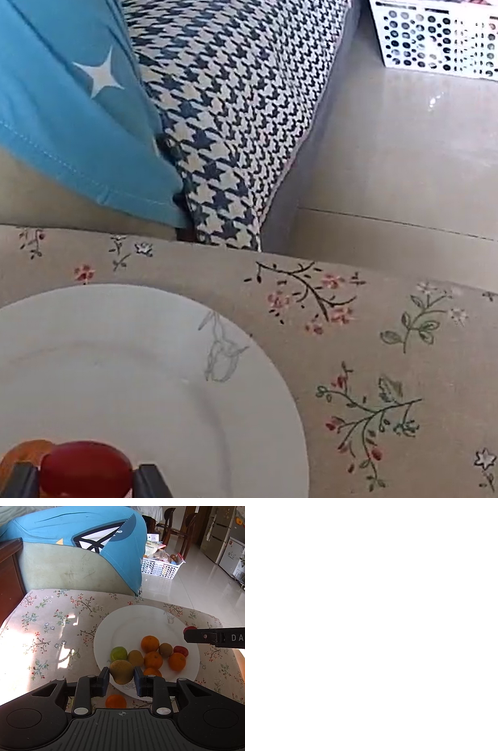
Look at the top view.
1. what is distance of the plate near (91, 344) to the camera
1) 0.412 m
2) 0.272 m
2
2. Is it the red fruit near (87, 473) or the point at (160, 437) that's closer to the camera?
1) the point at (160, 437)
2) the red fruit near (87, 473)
2
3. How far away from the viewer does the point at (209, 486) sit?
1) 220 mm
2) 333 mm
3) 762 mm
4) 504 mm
1
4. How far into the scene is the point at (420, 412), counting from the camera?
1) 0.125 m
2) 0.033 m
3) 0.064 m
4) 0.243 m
4
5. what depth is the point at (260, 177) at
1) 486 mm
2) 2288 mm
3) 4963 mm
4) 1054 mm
1
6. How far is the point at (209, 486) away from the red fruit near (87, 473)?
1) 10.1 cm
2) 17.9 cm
1
